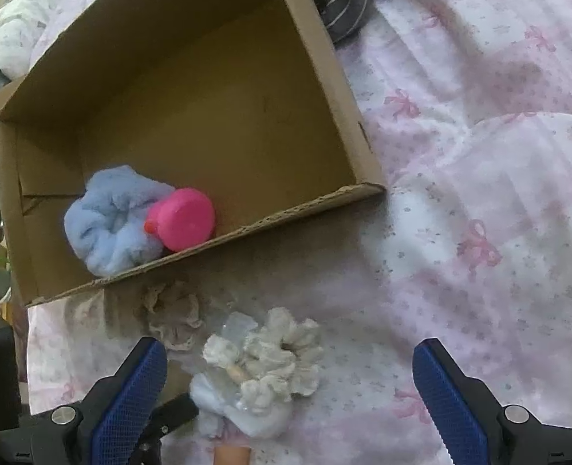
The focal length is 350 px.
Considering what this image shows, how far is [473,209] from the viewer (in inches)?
6.32

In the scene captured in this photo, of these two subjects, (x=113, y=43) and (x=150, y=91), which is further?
(x=150, y=91)

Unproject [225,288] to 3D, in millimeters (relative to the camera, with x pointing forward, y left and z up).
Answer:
(226, 39, -36)

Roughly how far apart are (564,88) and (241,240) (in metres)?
0.237

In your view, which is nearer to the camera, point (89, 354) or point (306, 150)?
point (306, 150)

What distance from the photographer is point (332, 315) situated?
18.8cm

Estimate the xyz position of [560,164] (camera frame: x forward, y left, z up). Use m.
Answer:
(0.141, -0.143, 0.038)

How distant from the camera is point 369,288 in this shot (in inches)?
7.02

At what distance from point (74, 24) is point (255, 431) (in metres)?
0.290

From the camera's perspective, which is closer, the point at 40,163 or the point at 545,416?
the point at 545,416

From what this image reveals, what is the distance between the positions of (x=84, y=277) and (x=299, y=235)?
222 mm

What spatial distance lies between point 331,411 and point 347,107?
15.7 cm

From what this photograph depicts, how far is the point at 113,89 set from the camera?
0.287m

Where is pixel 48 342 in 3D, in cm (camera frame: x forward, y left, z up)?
(31.9, 27.0, -12.1)

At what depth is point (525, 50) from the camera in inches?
6.73

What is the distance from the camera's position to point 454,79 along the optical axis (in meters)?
0.211

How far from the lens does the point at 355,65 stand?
24.4cm

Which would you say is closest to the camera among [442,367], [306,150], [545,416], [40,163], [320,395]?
[442,367]

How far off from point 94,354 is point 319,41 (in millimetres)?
306

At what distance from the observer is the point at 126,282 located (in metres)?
0.282

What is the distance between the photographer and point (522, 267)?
5.75 inches

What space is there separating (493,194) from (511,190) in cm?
1.0

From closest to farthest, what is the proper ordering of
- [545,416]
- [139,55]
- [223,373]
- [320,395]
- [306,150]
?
[545,416] → [320,395] → [223,373] → [306,150] → [139,55]
